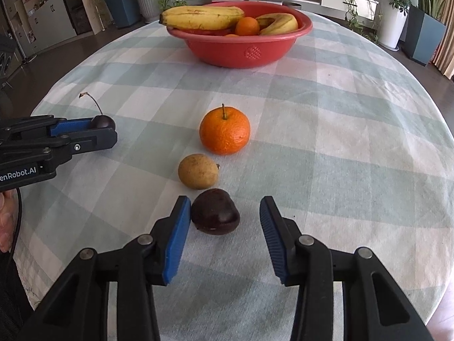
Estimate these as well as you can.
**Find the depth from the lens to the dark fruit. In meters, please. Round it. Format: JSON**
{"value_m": 0.10}

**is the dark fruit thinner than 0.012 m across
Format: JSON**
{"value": false}

